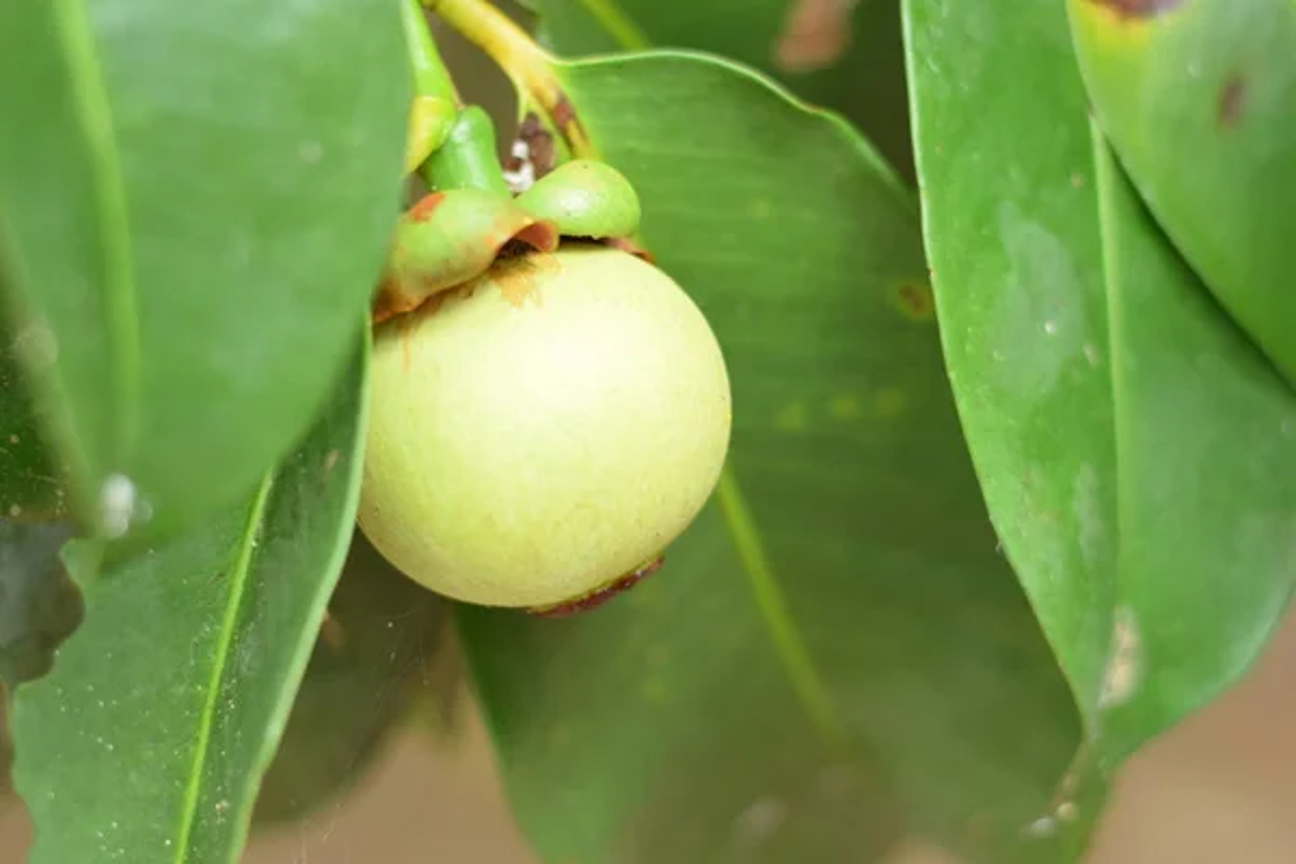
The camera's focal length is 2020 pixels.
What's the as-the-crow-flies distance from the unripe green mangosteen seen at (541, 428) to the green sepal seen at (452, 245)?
Approximately 2.6 centimetres.
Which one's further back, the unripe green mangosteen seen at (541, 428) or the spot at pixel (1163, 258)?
The spot at pixel (1163, 258).
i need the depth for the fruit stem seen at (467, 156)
Approximately 26.8 centimetres.
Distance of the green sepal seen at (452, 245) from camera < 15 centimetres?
No.
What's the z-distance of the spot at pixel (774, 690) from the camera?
Approximately 37.3 centimetres.
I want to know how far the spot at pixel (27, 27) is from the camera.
Approximately 20.2 centimetres.
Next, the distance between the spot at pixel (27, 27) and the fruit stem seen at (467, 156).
Approximately 7.7 centimetres.
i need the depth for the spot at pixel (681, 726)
Approximately 37.7 centimetres.
